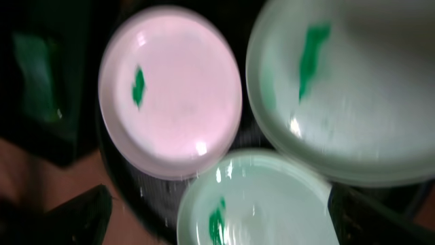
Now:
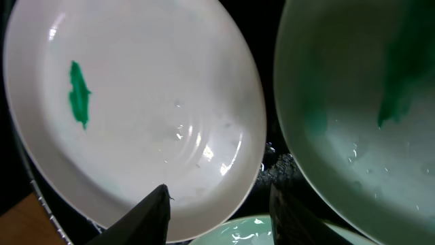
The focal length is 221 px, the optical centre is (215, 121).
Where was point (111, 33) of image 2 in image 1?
[163, 54]
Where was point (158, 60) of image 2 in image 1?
[188, 69]
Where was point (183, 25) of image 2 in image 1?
[203, 51]
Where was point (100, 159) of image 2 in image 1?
[146, 129]
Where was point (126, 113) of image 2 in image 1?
[166, 99]
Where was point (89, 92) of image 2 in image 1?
[145, 87]
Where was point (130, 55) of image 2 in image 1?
[173, 66]
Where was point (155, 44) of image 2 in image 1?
[187, 60]
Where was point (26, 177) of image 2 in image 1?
[95, 142]
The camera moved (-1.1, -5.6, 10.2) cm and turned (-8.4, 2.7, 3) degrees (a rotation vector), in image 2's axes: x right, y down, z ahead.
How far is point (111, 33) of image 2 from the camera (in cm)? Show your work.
Match in image 1: (163, 54)
Lens distortion: small
Corrected for the turn = (163, 54) rotated by (8.4, -2.7, -3) degrees = (144, 19)
Shift in x = 144 - 111 = 33 px
Pixels from centre = 144 - 215 = -71 px
Depth = (focal length * move right - pixels from centre * move ahead) / shift = (221 * (-1.1) - (-71) * 10.2) / 33 = (-243.1 - (-724.2)) / 33 = 481.1 / 33 = 14.6 cm
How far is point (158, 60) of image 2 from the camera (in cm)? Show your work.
Match in image 1: (188, 69)
Lens distortion: small
Corrected for the turn = (188, 69) rotated by (8.4, -2.7, -3) degrees = (172, 35)
Shift in y = 35 - 60 = -25 px
Pixels from centre = 35 - 121 = -86 px
Depth = (focal length * move down - pixels from centre * move ahead) / shift = (221 * (-5.6) - (-86) * 10.2) / (-25) = (-1237.6 - (-877.2)) / (-25) = -360.4 / (-25) = 14.4 cm
